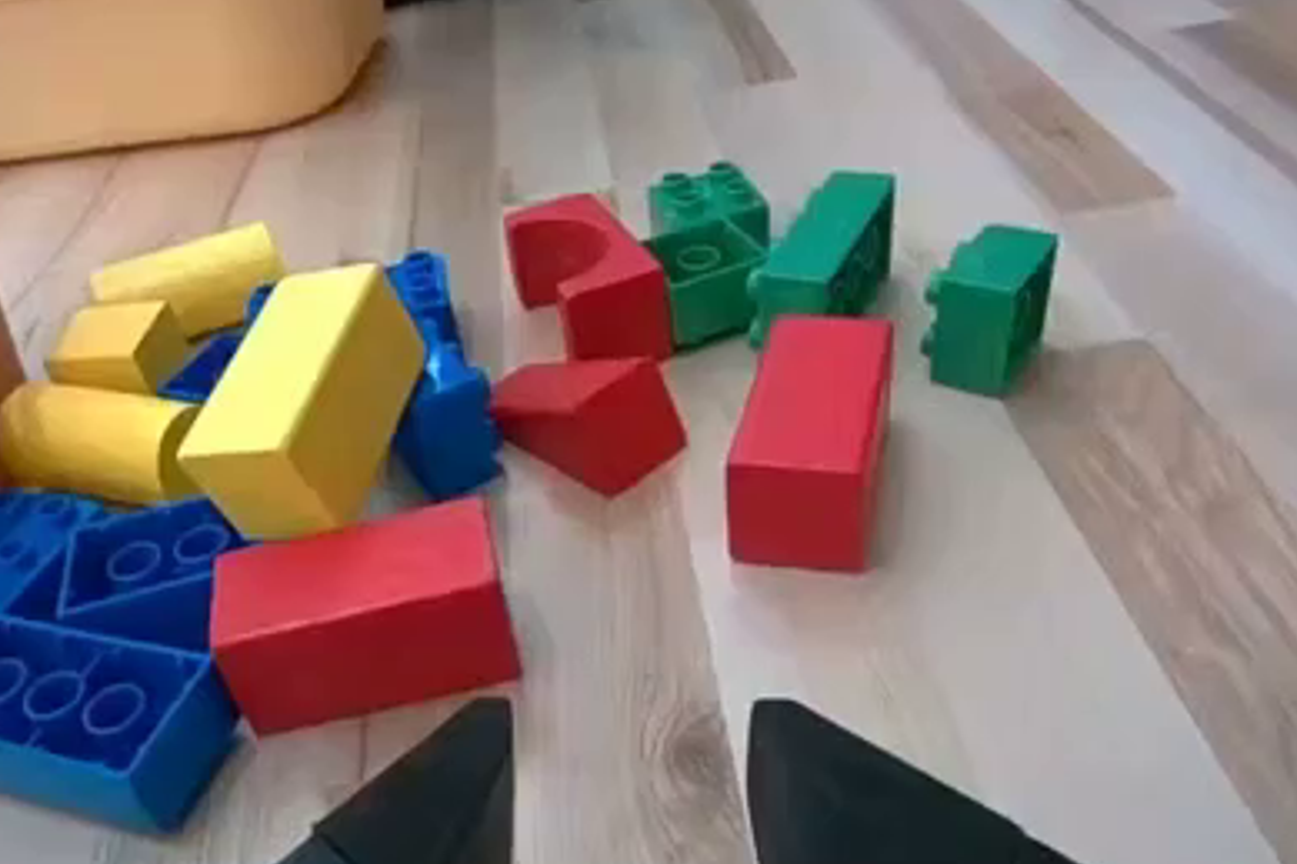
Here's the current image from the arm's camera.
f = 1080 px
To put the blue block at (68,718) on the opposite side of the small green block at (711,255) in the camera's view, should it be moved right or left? right
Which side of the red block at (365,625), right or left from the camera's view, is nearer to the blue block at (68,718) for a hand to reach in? left
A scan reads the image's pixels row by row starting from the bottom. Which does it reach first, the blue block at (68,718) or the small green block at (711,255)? the blue block
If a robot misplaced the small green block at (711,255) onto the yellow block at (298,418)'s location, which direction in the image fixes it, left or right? right
